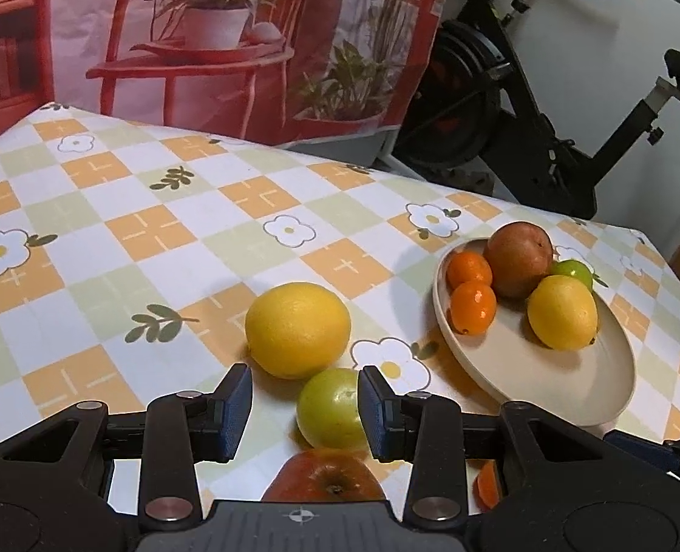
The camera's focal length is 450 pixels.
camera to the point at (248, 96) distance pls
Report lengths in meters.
0.897 meters

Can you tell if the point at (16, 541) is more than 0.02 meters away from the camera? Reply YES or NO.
YES

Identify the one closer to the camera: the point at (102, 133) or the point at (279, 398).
the point at (279, 398)

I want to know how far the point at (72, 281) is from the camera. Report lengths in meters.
0.270 meters

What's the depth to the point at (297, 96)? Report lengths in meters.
1.000 meters

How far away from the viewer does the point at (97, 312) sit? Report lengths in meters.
0.259 meters

